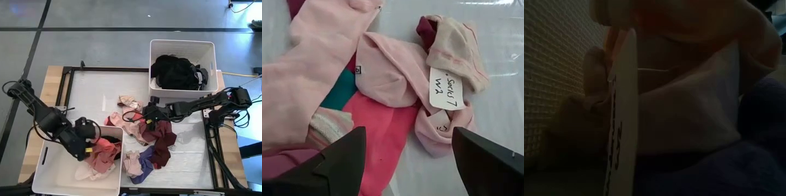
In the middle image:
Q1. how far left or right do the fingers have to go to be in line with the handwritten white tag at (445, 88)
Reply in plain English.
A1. The horizontal offset in the image from the tool tip to the handwritten white tag at (445, 88) is 4.2 centimetres right.

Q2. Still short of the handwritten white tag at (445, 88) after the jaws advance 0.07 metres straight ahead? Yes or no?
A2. yes

